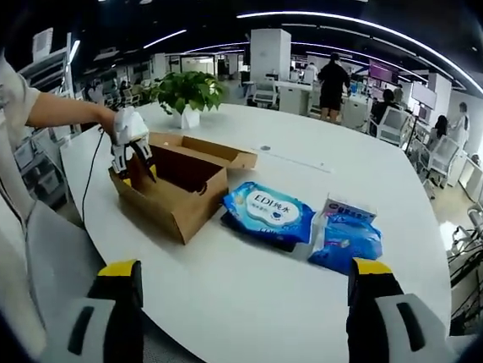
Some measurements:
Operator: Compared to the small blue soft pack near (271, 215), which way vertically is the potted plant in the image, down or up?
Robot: Up.
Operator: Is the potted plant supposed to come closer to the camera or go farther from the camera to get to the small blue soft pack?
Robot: Closer.
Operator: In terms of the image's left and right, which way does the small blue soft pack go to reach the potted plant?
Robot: Left.
